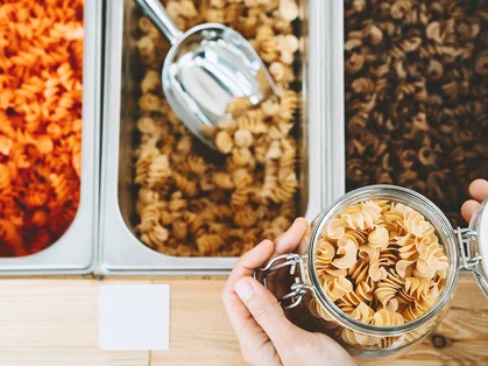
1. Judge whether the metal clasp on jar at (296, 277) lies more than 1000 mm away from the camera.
no
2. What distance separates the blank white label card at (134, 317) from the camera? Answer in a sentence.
It's 605 mm away.
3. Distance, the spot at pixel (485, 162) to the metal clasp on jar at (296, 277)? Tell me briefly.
About 296 mm apart.
